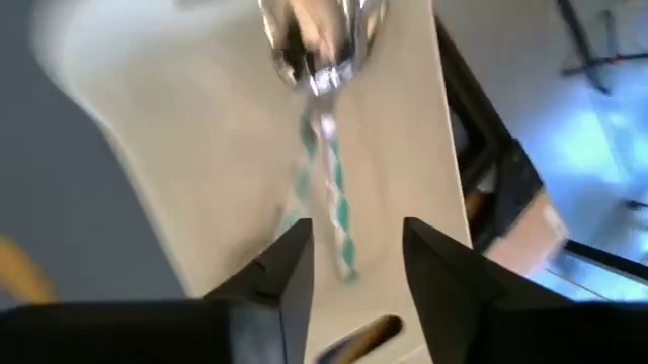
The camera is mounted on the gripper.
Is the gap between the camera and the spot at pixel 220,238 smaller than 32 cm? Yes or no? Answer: Yes
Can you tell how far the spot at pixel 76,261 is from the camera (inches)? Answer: Around 7.1 in.
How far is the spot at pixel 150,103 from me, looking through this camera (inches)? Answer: Looks like 7.0 in.
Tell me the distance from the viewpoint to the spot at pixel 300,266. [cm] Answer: Approximately 7.5 cm.
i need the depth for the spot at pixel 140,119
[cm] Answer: The depth is 17.7 cm.
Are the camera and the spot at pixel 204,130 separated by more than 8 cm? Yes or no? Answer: Yes
